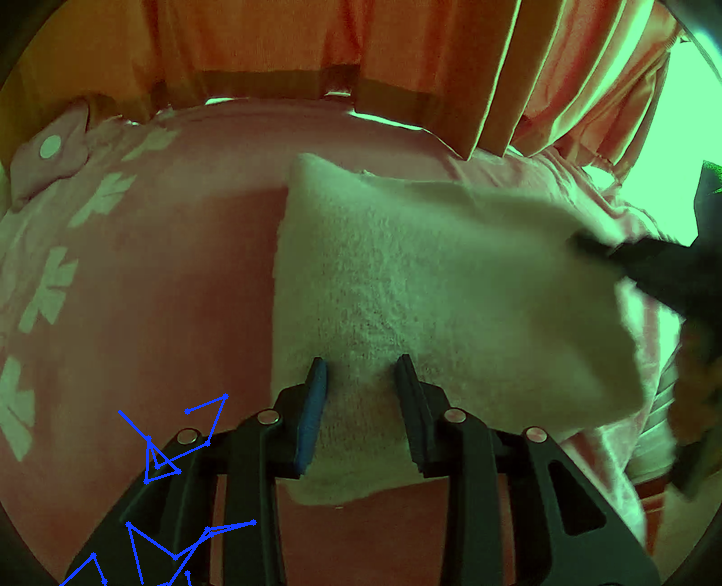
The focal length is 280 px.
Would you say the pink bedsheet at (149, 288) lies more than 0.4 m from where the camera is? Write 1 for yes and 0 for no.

0

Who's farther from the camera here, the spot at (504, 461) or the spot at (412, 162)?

Probably the spot at (412, 162).

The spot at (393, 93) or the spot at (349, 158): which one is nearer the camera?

The spot at (349, 158) is the nearer one.

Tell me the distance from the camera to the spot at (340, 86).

I'd estimate 0.404 m.

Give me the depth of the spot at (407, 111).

0.401 m or so.

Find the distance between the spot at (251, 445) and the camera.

Somewhere near 0.060 m.

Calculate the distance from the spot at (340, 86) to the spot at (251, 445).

Estimated: 0.554 m.

